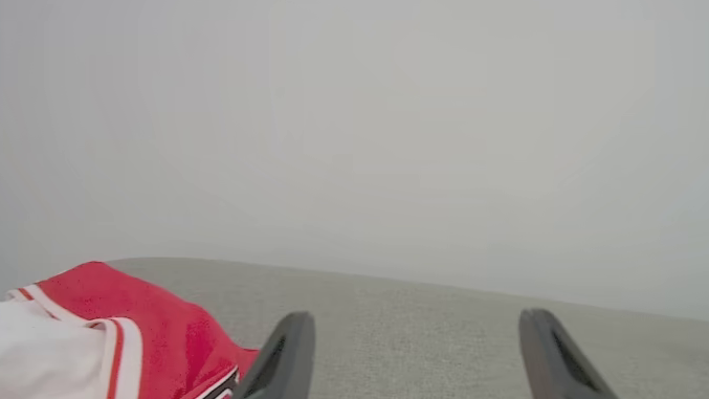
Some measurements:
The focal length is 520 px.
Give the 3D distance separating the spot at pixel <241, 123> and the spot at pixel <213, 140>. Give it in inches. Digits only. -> 1.6
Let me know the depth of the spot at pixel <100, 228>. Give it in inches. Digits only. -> 27.1
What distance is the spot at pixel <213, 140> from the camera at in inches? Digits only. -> 25.0
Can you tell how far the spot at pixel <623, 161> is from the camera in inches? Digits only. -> 23.2
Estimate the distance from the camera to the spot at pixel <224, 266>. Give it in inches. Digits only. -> 20.6
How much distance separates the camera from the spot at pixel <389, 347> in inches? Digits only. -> 14.8
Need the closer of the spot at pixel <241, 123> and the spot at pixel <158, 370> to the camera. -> spot at pixel <158, 370>
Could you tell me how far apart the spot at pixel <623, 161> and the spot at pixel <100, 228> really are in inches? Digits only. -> 25.7
